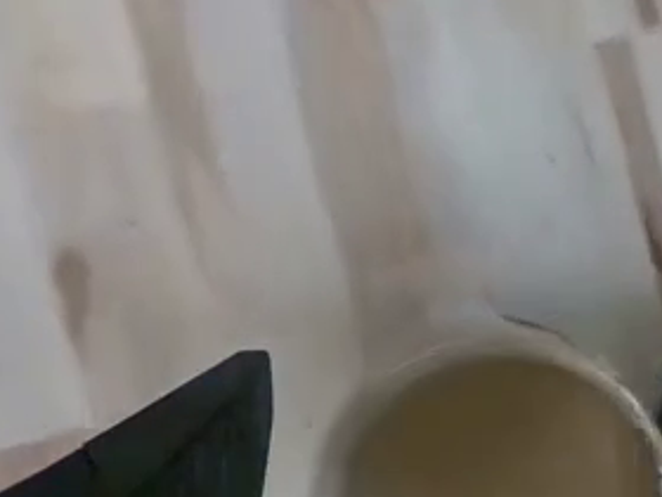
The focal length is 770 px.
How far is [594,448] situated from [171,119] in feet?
0.557

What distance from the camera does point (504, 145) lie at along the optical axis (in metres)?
0.228

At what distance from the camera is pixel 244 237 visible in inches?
9.44

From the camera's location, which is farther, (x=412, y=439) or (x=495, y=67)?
(x=495, y=67)

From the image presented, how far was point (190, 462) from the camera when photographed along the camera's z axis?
7.6 centimetres

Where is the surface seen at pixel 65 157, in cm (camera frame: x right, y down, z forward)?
(-8.2, -2.8, 24.7)

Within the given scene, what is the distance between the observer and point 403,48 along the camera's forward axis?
0.760 ft

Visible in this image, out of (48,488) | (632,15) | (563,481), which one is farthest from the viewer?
(632,15)

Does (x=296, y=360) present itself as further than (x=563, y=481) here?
Yes

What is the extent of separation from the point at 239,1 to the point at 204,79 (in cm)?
2.6

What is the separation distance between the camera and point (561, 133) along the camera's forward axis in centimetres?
22.6

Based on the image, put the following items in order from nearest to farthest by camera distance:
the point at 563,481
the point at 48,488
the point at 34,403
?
the point at 48,488 < the point at 563,481 < the point at 34,403

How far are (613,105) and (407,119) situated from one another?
0.203ft

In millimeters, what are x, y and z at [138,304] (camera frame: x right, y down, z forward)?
(-59, 17, 245)

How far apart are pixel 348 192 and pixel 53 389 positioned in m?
0.112

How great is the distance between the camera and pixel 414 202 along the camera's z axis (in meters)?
0.232

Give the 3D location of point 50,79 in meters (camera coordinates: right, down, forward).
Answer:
(-0.087, -0.053, 0.248)

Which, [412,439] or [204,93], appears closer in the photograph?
[412,439]

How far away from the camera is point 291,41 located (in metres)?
0.237

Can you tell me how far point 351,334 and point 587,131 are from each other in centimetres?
9.4

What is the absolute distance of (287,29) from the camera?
23.7 centimetres

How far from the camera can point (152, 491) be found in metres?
0.068

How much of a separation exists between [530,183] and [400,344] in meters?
0.063
